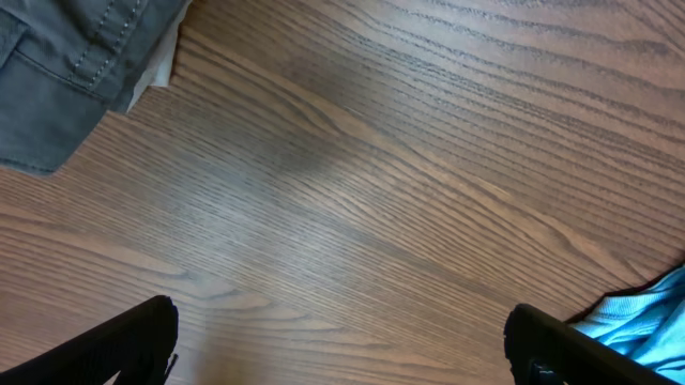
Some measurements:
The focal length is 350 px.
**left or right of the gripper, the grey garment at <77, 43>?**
left

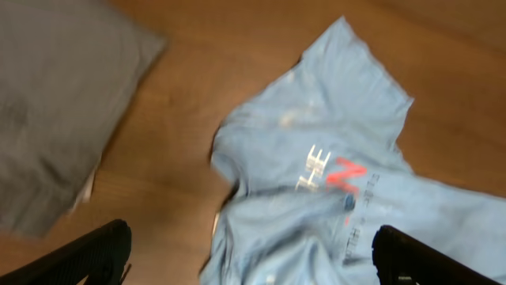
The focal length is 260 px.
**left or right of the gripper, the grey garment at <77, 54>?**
left

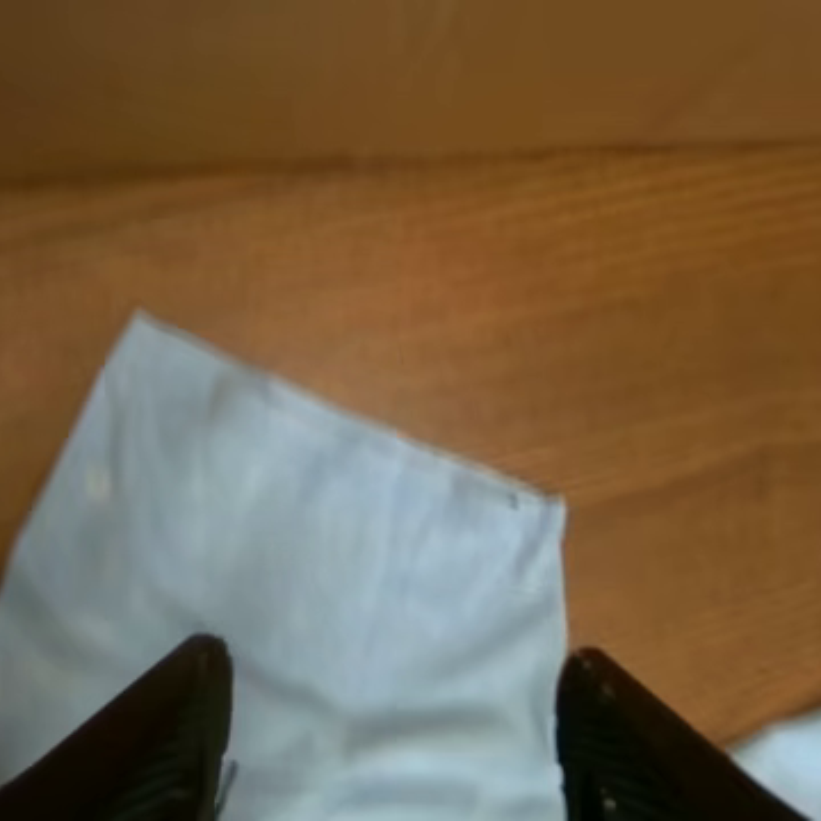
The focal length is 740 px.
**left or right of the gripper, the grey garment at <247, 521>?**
left

